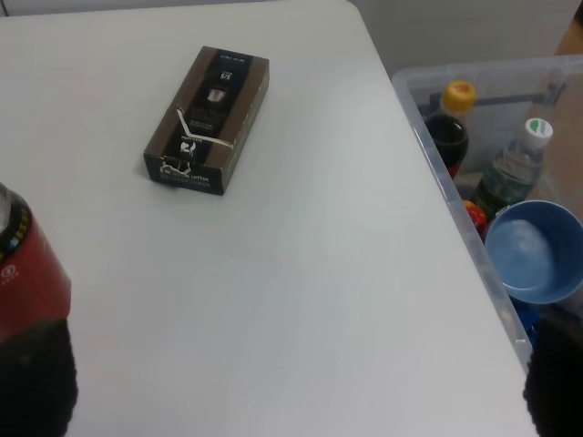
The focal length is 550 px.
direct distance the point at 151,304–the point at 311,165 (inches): 7.5
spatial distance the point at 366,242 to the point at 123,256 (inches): 7.6
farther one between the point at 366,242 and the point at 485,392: point at 366,242
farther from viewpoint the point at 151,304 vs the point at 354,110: point at 354,110
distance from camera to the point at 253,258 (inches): 17.1
